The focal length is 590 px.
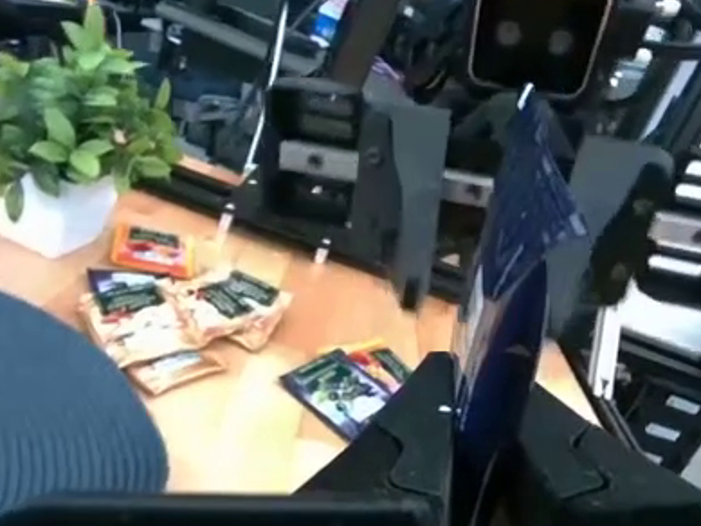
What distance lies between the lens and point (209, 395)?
38.4 centimetres

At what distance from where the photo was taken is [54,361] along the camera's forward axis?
13.91 inches

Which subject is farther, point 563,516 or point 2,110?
point 2,110

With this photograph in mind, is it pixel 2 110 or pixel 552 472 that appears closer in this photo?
pixel 552 472

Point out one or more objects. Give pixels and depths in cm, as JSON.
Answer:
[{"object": "dark sachet", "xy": [519, 244], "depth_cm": 7.3}]

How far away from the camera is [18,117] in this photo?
40.0 centimetres

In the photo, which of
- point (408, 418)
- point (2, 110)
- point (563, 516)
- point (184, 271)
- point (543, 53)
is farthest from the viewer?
point (184, 271)

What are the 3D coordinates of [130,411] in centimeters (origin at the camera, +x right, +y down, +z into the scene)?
(-12.3, 8.4, 33.5)

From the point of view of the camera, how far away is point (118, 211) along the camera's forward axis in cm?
57.4

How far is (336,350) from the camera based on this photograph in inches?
18.82

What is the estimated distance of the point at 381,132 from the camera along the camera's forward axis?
0.676 ft

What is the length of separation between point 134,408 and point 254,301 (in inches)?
6.19

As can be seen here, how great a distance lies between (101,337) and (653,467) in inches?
14.82

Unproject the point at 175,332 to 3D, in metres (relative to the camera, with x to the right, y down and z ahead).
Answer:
(-0.118, 0.047, 0.405)

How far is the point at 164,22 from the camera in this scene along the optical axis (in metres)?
0.959

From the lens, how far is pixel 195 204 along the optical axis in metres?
0.638

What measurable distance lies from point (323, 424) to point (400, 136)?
249 mm

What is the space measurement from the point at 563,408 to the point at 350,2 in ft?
1.709
